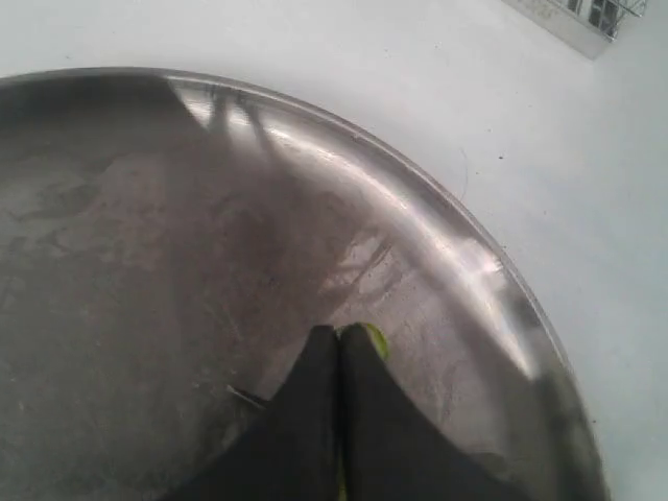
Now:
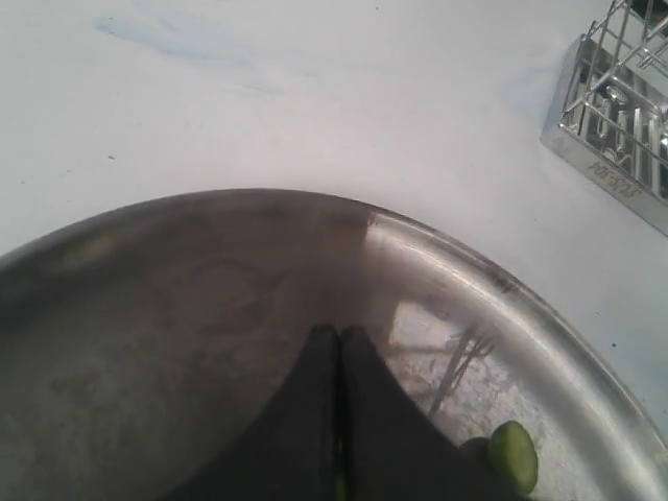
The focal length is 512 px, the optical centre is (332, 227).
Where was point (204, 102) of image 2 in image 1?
out of view
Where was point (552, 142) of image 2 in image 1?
out of view
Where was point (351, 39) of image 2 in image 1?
out of view
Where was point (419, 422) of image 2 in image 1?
on the gripper
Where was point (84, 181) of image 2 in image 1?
out of view
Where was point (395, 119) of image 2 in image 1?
out of view
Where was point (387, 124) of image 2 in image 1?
out of view
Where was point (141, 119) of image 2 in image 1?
out of view
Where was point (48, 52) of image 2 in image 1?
out of view
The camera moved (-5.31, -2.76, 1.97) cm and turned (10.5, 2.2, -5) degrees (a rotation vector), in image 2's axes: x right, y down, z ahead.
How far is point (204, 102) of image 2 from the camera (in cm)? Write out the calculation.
Match in image 1: out of view, so can't triangulate
Estimated depth ~ 21.0 cm
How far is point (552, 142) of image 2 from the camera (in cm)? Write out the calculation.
Match in image 1: out of view, so can't triangulate
Estimated depth ~ 29.4 cm
